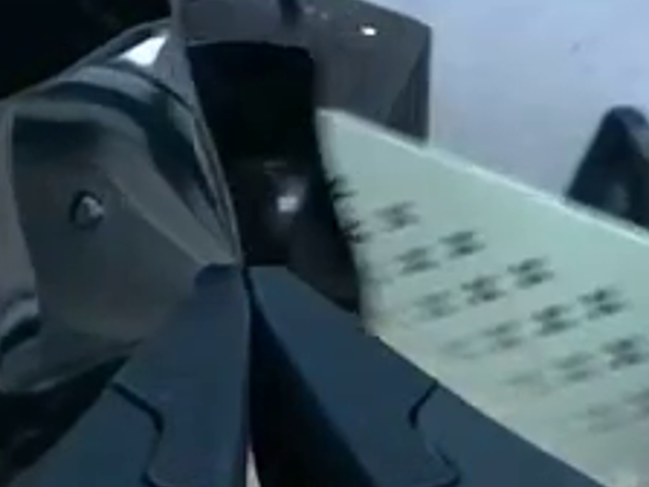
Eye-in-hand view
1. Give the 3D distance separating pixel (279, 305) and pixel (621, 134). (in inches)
Roughly 11.1 in in a straight line.
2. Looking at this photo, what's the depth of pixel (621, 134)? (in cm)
The depth is 35.2 cm.
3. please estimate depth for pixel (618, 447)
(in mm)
Roughly 214 mm from the viewpoint.
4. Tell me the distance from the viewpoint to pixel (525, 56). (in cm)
Approximately 132.8 cm.
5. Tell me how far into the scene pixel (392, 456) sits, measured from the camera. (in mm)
That's 67 mm.
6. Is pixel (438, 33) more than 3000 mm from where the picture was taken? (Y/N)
N
